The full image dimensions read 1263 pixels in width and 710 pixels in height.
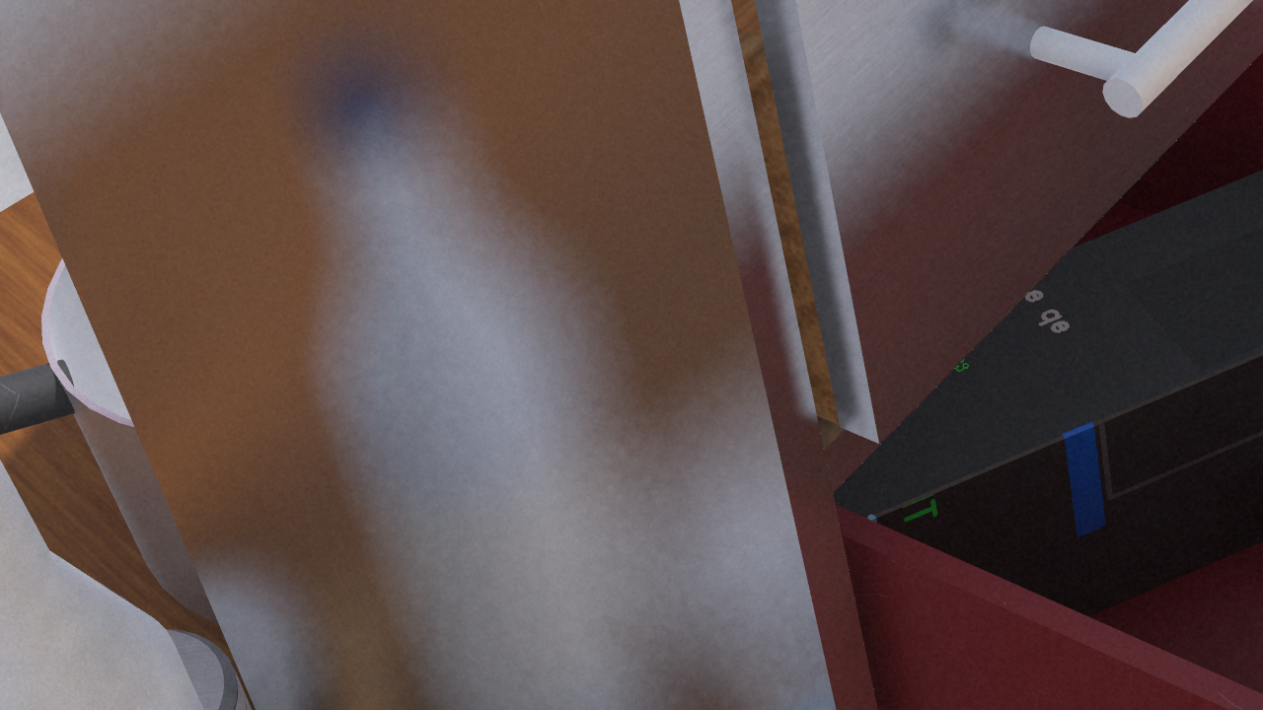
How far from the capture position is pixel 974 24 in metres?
0.642

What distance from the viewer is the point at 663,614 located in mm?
752

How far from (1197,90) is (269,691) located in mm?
425

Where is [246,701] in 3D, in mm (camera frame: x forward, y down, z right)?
(1071, 134, -148)

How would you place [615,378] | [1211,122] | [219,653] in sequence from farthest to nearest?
[219,653]
[1211,122]
[615,378]

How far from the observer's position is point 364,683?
92.8 cm

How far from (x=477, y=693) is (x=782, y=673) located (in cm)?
16.9

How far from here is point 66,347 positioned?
3.717 feet

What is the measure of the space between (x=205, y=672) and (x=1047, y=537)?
398 millimetres

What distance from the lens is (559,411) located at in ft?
2.361

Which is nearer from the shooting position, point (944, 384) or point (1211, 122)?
point (944, 384)

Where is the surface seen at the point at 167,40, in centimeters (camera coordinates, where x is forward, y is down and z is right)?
(73.7, -8.3, -12.3)

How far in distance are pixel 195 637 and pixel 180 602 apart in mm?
68

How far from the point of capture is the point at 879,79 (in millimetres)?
620

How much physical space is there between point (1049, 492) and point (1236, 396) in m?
0.060

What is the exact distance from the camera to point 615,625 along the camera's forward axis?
2.544ft

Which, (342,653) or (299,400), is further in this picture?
(342,653)

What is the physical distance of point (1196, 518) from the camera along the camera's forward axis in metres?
0.809

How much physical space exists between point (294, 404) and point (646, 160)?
238 mm

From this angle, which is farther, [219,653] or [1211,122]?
[219,653]

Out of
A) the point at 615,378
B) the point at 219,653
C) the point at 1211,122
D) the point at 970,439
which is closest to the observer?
the point at 615,378

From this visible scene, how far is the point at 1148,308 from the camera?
802mm

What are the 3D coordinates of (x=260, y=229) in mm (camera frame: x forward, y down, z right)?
(770, -35, -103)
